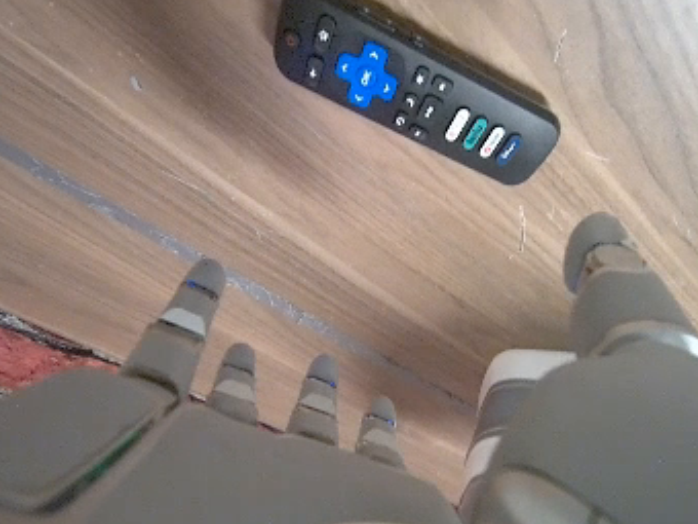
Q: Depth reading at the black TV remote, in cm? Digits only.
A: 20.3
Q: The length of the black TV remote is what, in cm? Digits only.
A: 13.8
